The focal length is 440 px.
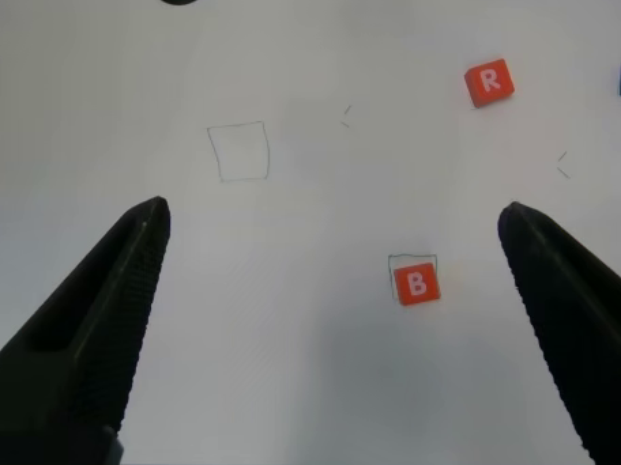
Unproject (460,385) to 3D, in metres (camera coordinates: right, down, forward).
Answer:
(0.122, 0.125, 0.361)

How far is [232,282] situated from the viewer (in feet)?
1.212

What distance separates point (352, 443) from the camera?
0.359 meters

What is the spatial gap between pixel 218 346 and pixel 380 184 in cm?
19.2

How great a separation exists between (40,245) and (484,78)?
1.308 ft

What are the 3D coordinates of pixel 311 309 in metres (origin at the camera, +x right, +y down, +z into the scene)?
(0.000, 0.064, 0.367)

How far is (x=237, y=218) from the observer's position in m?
0.372

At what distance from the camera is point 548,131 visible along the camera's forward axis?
371 millimetres

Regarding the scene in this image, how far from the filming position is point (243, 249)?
371 mm

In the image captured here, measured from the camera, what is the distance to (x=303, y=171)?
1.225 ft

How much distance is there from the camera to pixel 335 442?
0.360m

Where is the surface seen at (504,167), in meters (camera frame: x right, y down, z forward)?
(0.161, -0.054, 0.370)

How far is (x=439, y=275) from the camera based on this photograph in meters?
0.367

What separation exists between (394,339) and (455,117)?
7.58 inches

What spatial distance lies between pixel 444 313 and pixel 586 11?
0.929 feet

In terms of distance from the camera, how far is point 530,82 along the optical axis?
1.225 feet

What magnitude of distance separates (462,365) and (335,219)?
15.7cm

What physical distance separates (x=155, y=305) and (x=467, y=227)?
0.884ft
